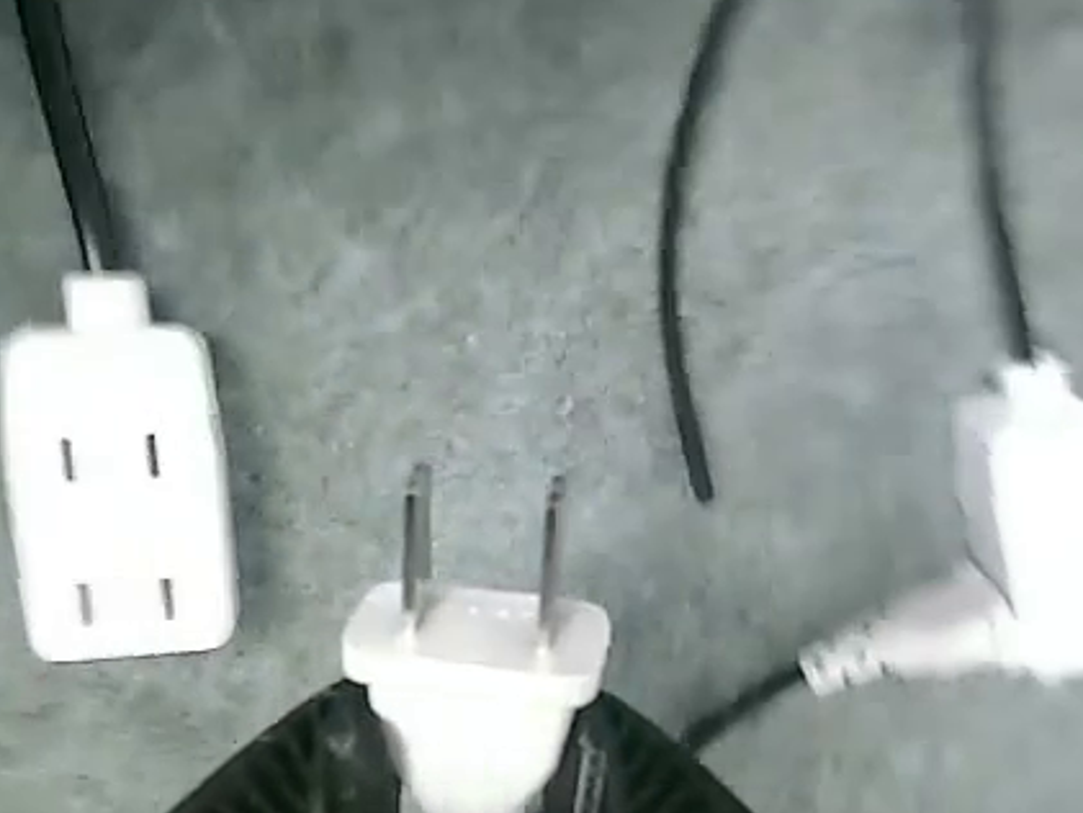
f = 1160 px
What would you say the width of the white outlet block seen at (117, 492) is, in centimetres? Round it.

3 centimetres

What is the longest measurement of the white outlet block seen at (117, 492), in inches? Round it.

2 inches

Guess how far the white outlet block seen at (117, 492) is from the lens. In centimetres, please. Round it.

17 centimetres

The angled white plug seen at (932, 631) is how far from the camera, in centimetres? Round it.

22 centimetres

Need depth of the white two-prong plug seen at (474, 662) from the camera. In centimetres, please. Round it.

13 centimetres

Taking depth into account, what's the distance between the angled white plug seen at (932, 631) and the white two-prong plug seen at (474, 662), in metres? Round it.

0.12 metres

